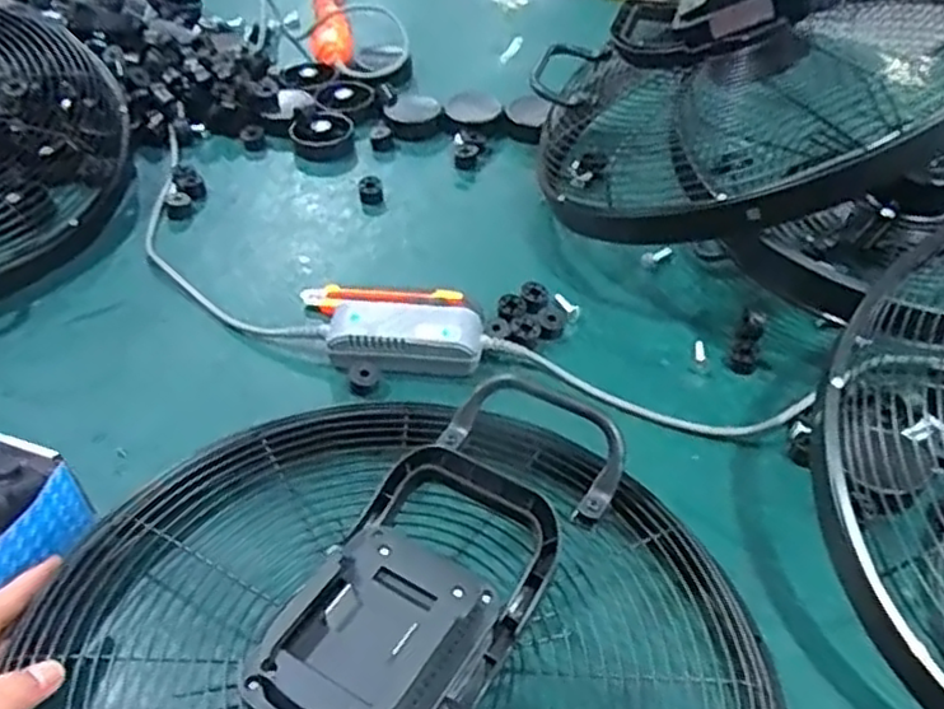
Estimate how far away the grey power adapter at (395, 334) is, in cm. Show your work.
Endpoints: (325, 335), (483, 345)
Real size ~ 13.4 cm
Apparent size = sqrt((483 - 325)**2 + (345 - 335)**2) = 158 px
Focal length ~ 790 px
Depth = focal length * real size / apparent size = 790 * 13.4 / 158 = 67.0 cm
